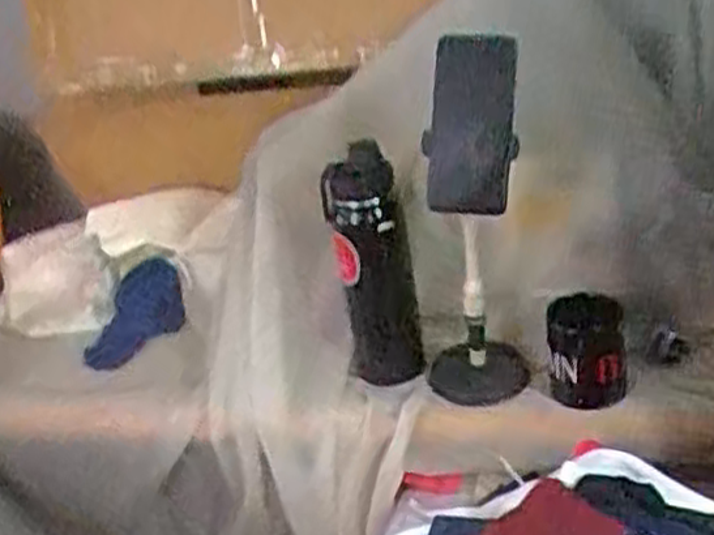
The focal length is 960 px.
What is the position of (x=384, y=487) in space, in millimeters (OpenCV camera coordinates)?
(31, 250, 1088)

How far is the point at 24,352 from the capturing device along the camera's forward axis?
135.5cm

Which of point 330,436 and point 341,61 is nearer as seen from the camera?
point 330,436

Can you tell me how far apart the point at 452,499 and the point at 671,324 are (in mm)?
325

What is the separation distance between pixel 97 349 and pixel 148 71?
444 millimetres

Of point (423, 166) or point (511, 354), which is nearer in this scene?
point (423, 166)

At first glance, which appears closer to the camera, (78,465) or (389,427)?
(389,427)

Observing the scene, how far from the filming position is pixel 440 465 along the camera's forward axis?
1.116 metres

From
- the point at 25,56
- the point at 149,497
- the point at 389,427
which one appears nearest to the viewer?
the point at 389,427

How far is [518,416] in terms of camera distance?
104.4cm

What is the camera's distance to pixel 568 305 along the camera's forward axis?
106.9 centimetres

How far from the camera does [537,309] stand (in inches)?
44.02

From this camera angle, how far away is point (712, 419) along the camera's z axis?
1.015 meters

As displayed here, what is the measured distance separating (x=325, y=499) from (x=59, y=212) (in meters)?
0.674

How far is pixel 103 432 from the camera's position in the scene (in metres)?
1.265

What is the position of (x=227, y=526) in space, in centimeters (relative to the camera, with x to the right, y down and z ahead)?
(-16.3, 32.7, 121.1)

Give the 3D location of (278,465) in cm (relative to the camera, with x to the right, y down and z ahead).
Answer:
(-9.1, 23.0, 111.7)

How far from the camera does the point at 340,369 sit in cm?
112.2

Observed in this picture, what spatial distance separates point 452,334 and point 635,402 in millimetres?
226

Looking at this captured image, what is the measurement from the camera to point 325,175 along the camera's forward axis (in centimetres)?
108.3

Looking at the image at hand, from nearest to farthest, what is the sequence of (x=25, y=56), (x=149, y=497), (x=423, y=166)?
(x=423, y=166) < (x=149, y=497) < (x=25, y=56)

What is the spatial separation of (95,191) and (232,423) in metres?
0.499

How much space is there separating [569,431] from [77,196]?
2.756 feet
